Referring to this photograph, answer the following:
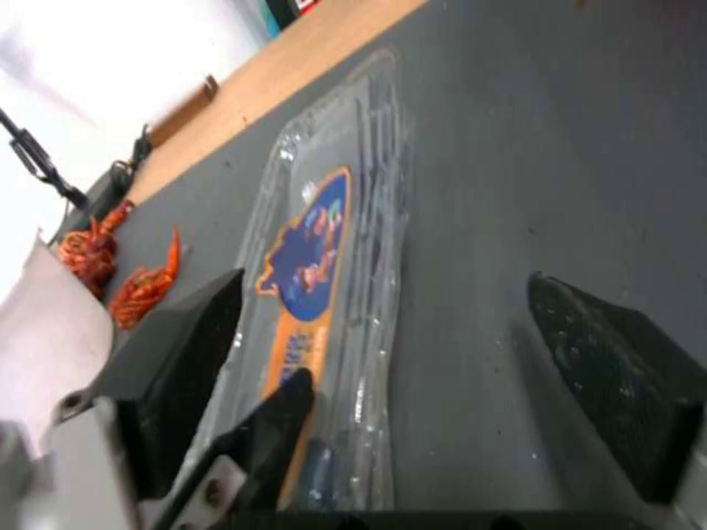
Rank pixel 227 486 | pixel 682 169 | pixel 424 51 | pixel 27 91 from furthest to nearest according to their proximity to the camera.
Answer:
pixel 27 91, pixel 424 51, pixel 682 169, pixel 227 486

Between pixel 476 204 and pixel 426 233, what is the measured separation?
1.12 inches

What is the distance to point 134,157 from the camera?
0.650 m

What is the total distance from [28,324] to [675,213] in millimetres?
385

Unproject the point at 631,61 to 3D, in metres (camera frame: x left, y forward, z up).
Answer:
(-0.140, 0.179, 0.078)

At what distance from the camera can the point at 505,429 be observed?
129 mm

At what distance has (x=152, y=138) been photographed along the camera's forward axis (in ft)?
2.194

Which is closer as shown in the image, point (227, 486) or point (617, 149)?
point (227, 486)

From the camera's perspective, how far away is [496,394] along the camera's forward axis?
0.136m

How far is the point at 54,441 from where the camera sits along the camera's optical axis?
0.062m

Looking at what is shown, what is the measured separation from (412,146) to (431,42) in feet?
0.336

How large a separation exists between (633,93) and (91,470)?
0.741 ft

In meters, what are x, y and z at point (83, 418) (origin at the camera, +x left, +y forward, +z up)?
(0.048, 0.064, -0.020)

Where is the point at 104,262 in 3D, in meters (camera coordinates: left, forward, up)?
(0.304, 0.433, 0.004)

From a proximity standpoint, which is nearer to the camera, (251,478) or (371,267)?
(251,478)

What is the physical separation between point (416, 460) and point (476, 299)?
5.9 centimetres

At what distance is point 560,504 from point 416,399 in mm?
58

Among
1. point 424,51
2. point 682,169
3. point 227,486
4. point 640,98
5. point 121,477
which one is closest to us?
point 121,477

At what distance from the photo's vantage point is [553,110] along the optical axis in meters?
0.191

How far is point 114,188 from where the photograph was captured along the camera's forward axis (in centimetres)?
60.8

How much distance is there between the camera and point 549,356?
0.436 feet

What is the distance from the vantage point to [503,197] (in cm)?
18.0
